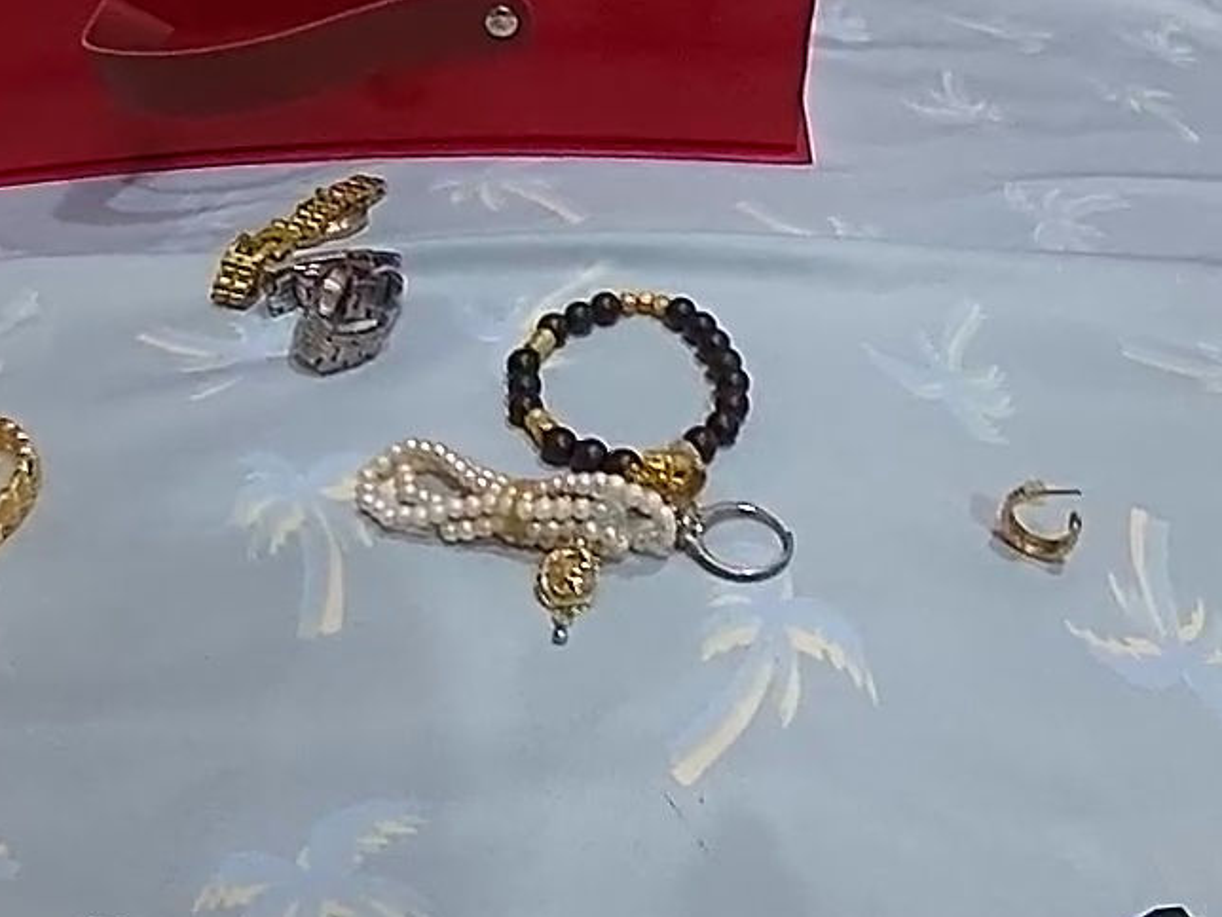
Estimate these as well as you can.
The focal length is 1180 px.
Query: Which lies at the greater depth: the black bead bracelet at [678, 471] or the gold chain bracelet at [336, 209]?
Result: the gold chain bracelet
